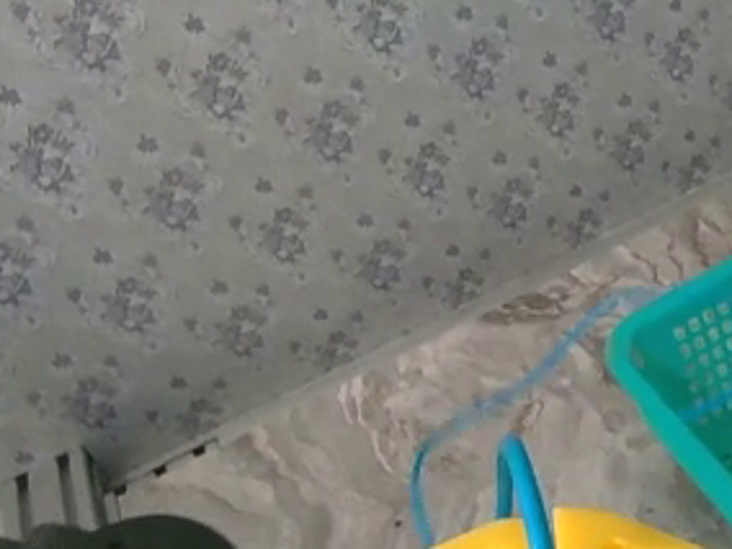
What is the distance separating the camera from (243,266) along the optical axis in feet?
2.49

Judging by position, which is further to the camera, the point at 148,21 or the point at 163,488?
the point at 163,488

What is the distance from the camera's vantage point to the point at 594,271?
765mm

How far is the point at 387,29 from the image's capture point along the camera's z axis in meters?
0.69

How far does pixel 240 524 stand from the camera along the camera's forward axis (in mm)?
697

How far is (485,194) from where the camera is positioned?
798 millimetres

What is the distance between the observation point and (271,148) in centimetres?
71.1

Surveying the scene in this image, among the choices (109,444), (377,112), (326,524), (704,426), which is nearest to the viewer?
(704,426)

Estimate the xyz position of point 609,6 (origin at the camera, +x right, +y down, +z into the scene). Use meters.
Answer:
(0.185, -0.205, 0.739)

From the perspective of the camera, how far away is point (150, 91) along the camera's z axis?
2.166 ft

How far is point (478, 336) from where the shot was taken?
755 millimetres

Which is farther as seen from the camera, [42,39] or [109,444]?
[109,444]

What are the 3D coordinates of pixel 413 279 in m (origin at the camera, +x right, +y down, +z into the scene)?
(0.040, 0.003, 0.821)

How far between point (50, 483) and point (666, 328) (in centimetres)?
46.2

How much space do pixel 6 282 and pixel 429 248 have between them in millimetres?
301

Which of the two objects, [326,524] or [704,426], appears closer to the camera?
[704,426]

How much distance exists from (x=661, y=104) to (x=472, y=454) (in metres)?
0.34

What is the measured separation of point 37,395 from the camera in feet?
2.50

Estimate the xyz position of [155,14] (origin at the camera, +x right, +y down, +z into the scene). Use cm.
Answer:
(-12.7, -16.0, 63.3)

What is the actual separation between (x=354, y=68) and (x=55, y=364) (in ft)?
0.96

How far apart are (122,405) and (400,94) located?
310 mm

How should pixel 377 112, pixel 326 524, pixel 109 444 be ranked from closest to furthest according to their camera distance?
pixel 326 524
pixel 377 112
pixel 109 444

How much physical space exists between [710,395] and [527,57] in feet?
0.94
